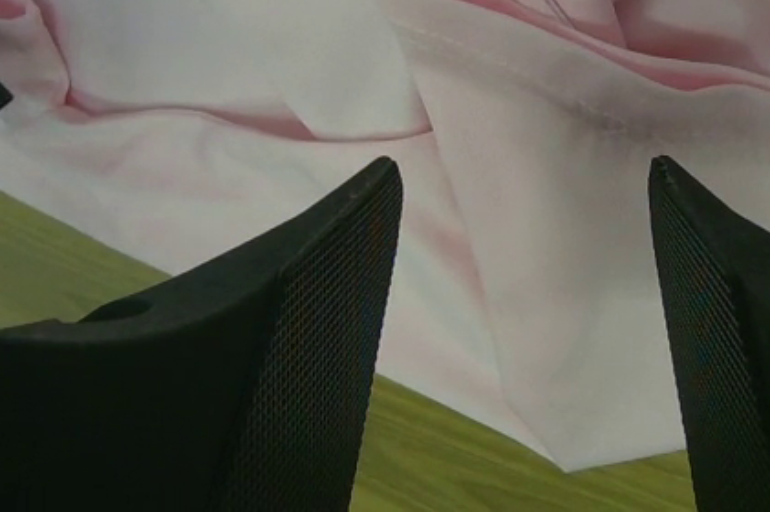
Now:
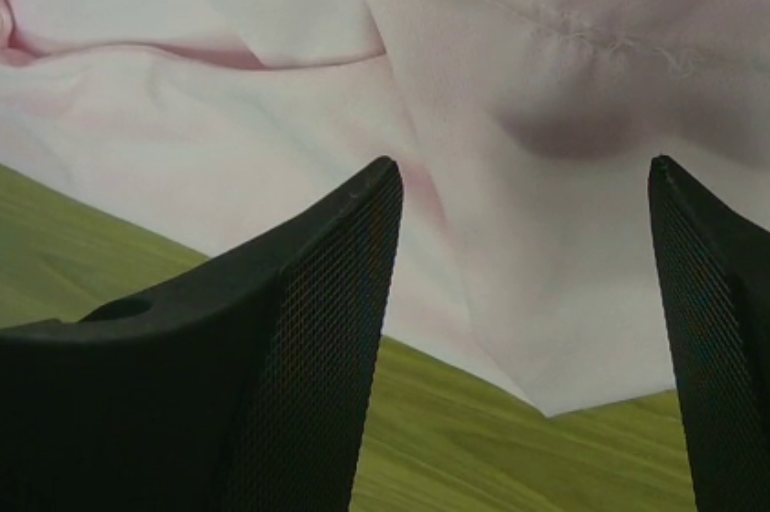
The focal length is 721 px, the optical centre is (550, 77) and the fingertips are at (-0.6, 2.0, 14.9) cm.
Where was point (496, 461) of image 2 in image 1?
out of view
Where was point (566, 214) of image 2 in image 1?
[593, 287]
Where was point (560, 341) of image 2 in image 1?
[583, 402]
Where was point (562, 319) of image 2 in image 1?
[585, 382]
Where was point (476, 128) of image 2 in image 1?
[515, 207]
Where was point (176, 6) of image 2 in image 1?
[233, 78]
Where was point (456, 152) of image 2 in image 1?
[495, 227]
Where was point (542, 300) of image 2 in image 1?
[567, 365]
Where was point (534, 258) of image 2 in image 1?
[563, 326]
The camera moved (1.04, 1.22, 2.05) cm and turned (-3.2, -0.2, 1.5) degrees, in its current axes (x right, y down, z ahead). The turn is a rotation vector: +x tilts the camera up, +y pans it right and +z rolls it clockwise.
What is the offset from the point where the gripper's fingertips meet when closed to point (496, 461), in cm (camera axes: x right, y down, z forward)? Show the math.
Same point in image 1: out of view, so can't triangulate
Estimated depth ≈ 25.9 cm
Right of the camera ≈ -1.9 cm
Down from the camera ≈ 14.0 cm
Offset = (right, down, depth) − fingertips = (-1.9, 14.0, 25.9) − (-0.6, 2.0, 14.9) = (-1.3, 12.0, 11.0) cm
Between the fingers? no
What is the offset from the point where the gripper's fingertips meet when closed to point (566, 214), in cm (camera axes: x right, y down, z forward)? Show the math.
Same point in image 1: (593, 287)
Lens distortion: small
Corrected for the turn = (593, 287) rotated by (3.2, 0.2, -1.5) degrees = (600, 243)
Parallax in x = 600 − 566 = 34 px
Pixels from centre = 600 − 550 = 50 px
Depth = (focal length × move right − pixels from centre × move ahead) ÷ parallax = (721 × 1.04 − 50 × 2.05) ÷ 34 = (749.84 − 102.5) ÷ 34 = 647.34 ÷ 34 = 19.0 cm
Right of the camera = (x − centre x) × depth ÷ focal length = (566 − 550) × 19.0 ÷ 721 = 0.4 cm
Down from the camera = (y − centre y) × depth ÷ focal length = (214 − 77) × 19.0 ÷ 721 = 3.6 cm
Offset = (right, down, depth) − fingertips = (0.4, 3.6, 19.0) − (-0.6, 2.0, 14.9) = (1.0, 1.6, 4.1) cm
Between the fingers? no
